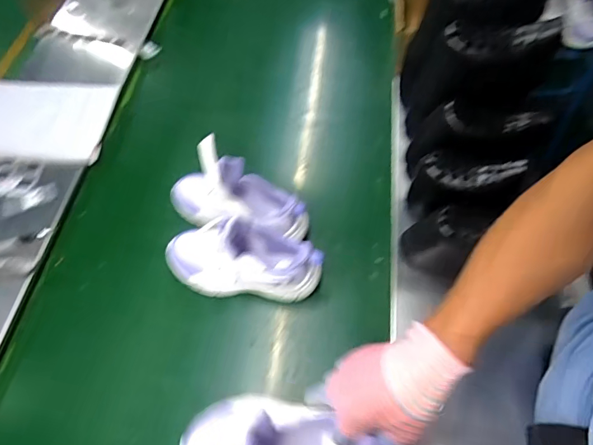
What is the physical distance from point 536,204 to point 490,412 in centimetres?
39.7

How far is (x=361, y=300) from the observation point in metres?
0.649

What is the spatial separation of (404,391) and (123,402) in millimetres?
423

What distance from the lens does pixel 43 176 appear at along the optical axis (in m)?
0.742

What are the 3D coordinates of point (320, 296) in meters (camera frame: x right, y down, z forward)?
(0.038, 0.115, 0.646)

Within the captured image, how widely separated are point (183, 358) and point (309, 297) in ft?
0.687

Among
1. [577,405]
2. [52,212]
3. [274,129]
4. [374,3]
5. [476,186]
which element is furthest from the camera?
[374,3]

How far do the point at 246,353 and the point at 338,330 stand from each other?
0.467ft

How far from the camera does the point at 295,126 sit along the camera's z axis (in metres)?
0.838

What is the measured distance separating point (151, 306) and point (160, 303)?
1.5 cm

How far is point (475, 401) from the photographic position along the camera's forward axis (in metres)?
0.610

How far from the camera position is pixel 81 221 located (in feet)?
2.385

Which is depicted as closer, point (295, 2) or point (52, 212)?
point (52, 212)

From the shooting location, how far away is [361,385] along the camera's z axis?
0.400 metres

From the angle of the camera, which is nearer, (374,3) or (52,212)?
(52,212)

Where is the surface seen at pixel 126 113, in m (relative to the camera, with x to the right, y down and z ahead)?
(-0.379, -0.243, 0.916)

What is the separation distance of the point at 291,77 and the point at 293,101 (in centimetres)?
6.2

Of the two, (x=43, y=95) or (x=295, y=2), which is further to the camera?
(x=295, y=2)

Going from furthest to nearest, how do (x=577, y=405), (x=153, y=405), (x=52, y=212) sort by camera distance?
(x=52, y=212) > (x=153, y=405) > (x=577, y=405)

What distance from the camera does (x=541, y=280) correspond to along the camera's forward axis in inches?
13.55

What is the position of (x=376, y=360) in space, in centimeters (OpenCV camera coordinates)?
(7.9, 13.6, 40.8)

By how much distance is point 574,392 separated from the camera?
1.316ft

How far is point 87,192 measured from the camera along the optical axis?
2.443ft
